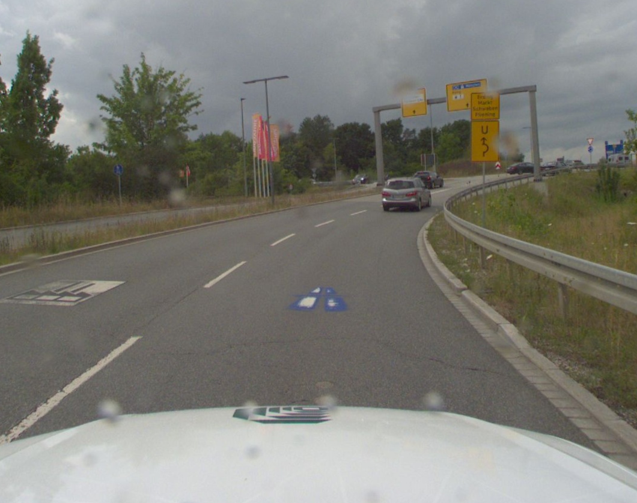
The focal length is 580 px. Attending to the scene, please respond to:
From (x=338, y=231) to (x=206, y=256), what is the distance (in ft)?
23.1

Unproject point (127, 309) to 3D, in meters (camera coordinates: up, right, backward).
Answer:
(-0.71, -2.45, -7.29)

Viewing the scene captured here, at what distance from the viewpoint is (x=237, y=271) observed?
10489 mm

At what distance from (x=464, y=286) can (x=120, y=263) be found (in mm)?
6725

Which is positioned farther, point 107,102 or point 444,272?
point 107,102

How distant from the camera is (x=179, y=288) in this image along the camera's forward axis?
8862 mm

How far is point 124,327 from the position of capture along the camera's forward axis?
6342mm

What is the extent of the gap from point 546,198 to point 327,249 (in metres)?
28.7

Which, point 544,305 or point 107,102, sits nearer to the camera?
point 544,305

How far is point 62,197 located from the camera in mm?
31051

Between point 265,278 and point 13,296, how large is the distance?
3.82 m

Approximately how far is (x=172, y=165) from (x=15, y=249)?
27.4m

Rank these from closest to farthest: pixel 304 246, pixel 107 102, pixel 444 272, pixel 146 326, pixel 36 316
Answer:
pixel 146 326 → pixel 36 316 → pixel 444 272 → pixel 304 246 → pixel 107 102

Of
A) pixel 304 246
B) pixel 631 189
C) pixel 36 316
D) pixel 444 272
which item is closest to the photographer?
pixel 36 316

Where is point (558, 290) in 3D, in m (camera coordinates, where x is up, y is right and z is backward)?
(-0.38, 2.51, -6.53)

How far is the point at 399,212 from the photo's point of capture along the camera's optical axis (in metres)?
26.9

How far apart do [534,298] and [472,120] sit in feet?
21.0

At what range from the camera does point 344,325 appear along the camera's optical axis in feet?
21.3

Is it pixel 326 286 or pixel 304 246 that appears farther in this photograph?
pixel 304 246

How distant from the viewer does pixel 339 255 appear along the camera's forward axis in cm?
1293

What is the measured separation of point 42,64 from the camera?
2278cm

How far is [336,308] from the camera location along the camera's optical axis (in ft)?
24.6

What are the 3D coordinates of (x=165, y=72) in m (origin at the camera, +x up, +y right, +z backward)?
(12.43, -11.02, -39.33)
